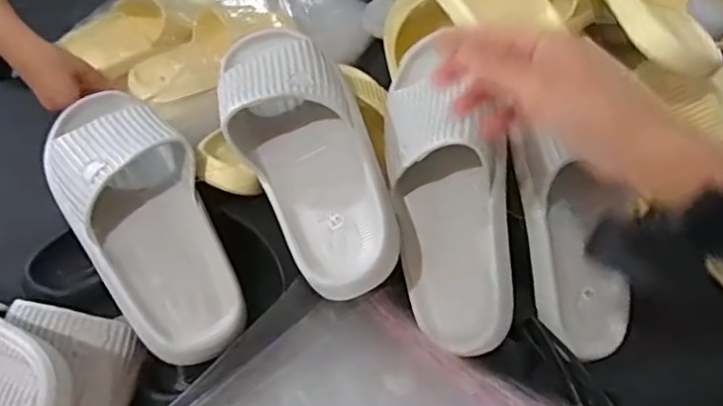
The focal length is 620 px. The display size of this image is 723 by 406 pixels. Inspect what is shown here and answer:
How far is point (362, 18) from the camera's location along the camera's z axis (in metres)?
0.852

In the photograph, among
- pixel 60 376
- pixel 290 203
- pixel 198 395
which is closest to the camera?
pixel 60 376

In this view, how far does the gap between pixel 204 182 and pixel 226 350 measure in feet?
0.507

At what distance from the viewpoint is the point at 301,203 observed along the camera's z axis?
0.523 m

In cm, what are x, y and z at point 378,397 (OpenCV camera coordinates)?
(1.3, 15.1, 47.8)

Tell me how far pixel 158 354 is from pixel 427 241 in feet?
0.792

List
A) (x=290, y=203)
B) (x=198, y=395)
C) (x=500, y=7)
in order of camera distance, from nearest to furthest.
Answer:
(x=198, y=395) → (x=290, y=203) → (x=500, y=7)

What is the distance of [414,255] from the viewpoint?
0.550 m

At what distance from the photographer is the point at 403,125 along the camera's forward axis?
535 millimetres

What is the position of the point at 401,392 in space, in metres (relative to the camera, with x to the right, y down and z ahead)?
(0.031, 0.148, 0.480)

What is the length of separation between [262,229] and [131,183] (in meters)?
0.131

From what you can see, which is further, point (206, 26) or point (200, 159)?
point (206, 26)

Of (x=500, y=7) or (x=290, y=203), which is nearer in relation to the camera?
(x=290, y=203)

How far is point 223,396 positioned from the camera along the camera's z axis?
47.1 cm

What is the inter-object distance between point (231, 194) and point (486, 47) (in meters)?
0.292

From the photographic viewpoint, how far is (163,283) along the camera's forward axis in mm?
515

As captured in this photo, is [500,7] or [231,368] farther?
[500,7]

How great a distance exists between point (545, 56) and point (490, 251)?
217mm

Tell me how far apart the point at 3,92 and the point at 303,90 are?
0.597 m

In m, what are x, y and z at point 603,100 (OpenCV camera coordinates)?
(0.120, -0.051, 0.307)

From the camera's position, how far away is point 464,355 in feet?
1.667

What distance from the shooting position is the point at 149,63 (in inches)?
30.63

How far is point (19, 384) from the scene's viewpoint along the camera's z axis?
397 mm
